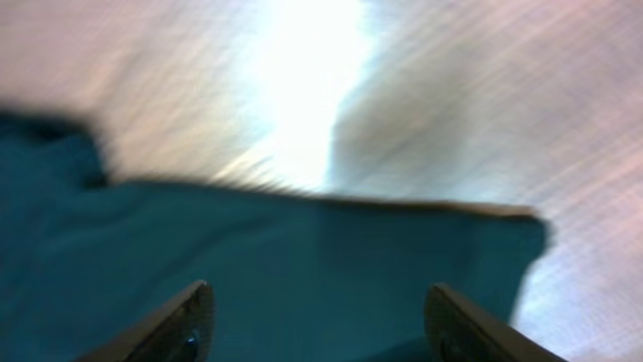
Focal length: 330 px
- How much farther into the scene does the surface at [304, 325] lie than the surface at [542, 117] (cm)?
- 7.3 centimetres
- Where along the depth axis is the surface at [303, 262], counting from the camera (cm)?
- 29.5 centimetres
- Judge whether the surface at [450, 321] lies more than 5.2 centimetres away from the camera.
- yes
- I need the actual distance from the surface at [258, 115] to the surface at [151, 50], not the on-screen one. (in cm)
- 10.2 centimetres
- Work out how far the surface at [135, 186] is from the camera's viewpoint. (in cm)
- 29.8 centimetres
